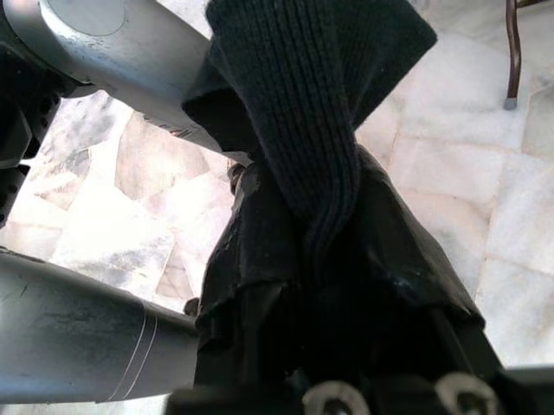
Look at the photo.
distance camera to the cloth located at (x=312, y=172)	0.06 m.
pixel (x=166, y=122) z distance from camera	0.28 m.
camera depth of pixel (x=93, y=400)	0.25 m.
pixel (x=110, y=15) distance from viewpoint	0.22 m.
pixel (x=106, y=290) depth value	0.25 m.
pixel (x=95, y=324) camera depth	0.23 m.
